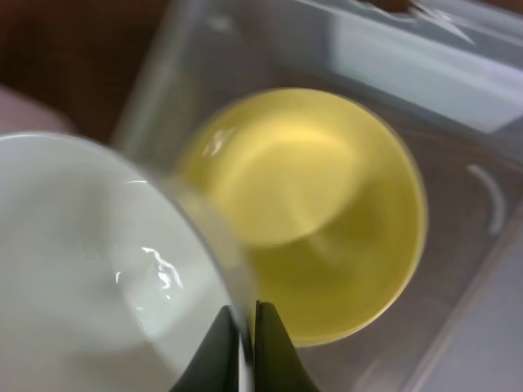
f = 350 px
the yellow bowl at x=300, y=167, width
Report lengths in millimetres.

98 mm

